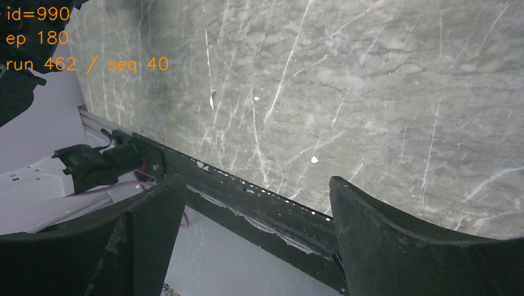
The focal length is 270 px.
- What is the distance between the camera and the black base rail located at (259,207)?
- 0.417 meters
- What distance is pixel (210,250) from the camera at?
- 0.561 meters
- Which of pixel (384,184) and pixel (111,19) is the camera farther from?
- Pixel (111,19)
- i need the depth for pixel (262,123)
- 0.353 meters
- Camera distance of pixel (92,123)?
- 0.722 meters
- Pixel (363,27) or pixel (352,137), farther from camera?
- Pixel (352,137)
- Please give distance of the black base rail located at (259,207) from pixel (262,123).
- 0.140 meters
